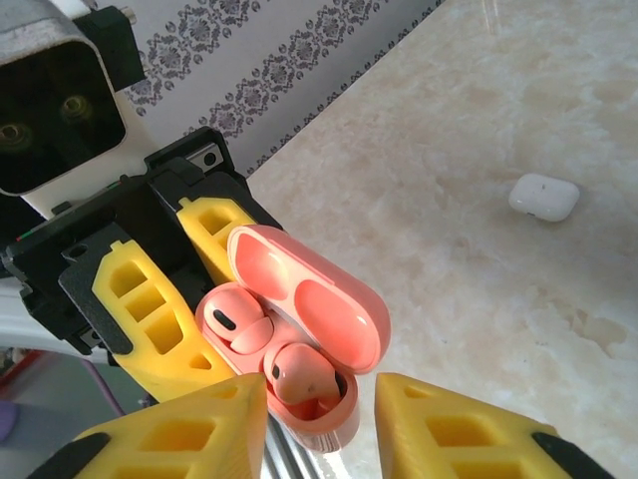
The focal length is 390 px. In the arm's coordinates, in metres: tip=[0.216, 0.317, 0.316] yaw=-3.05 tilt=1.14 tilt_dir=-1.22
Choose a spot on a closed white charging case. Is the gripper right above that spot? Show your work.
Closed white charging case: at (543, 196)
Going straight down, the gripper lands at: (337, 400)
Error right in the image ≈ 0.106 m
Error up in the image ≈ 0.239 m
Image right, in the arm's axes = (cos(yaw), sin(yaw)) = (cos(-3.05), sin(-3.05)) = (-0.996, -0.091)
Image up, in the arm's axes = (-sin(yaw), cos(yaw)) = (0.091, -0.996)
Move = error right × image right + error up × image up = 0.106 × (-0.996, -0.091) + 0.239 × (0.091, -0.996) = (-0.084, -0.248) m
Target = tip + move = (0.216, 0.317) + (-0.084, -0.248) = (0.132, 0.069) m
Distance to move = √((-0.084)² + (-0.248)²) = 0.262 m
Lined up (within 0.02 m)? 0.262 ≥ 0.02, so no
